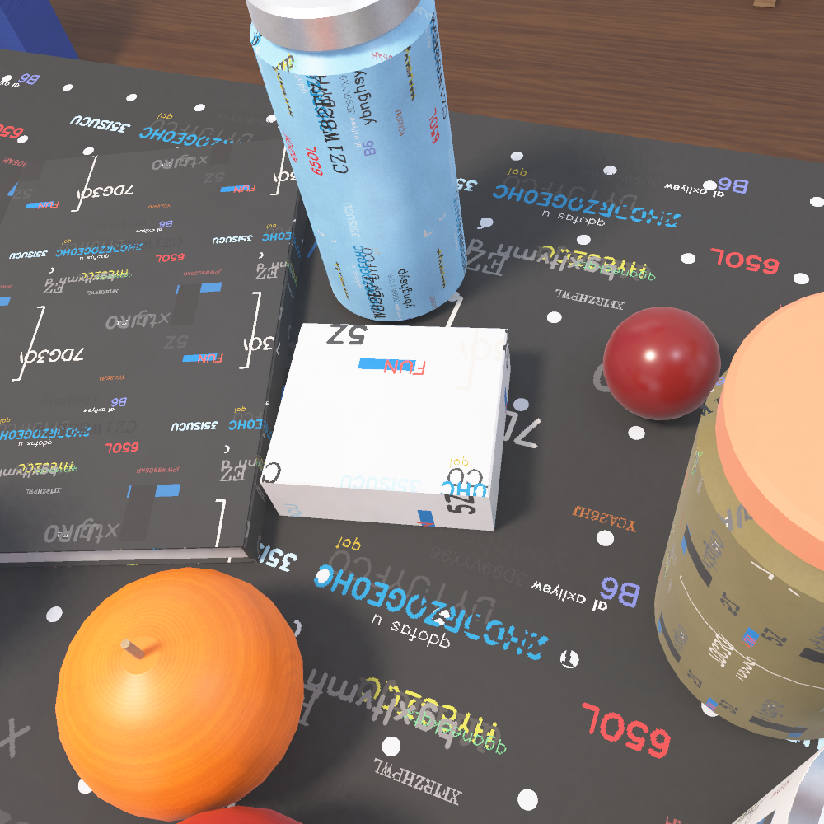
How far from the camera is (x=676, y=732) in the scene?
0.902 ft

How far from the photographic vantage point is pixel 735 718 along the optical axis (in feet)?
0.863

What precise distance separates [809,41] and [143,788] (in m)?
1.725

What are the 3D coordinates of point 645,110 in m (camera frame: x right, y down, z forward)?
(0.413, -0.533, 1.521)

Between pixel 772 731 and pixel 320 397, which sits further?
pixel 320 397

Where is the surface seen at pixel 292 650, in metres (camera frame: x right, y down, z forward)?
(-0.037, 0.073, 0.264)

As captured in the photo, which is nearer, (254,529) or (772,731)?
(772,731)

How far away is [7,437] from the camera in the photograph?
35.8 centimetres

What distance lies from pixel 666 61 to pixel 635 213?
53.49 inches

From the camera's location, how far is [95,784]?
0.797 ft

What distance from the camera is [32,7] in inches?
61.61

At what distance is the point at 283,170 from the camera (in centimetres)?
42.5

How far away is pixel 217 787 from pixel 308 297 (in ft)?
0.730

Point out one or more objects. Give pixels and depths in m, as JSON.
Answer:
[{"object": "ball", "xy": [662, 362], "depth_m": 0.305}]

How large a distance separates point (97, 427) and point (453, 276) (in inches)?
6.37

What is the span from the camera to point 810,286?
1.187 ft

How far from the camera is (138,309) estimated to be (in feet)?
1.271

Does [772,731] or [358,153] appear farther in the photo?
[358,153]
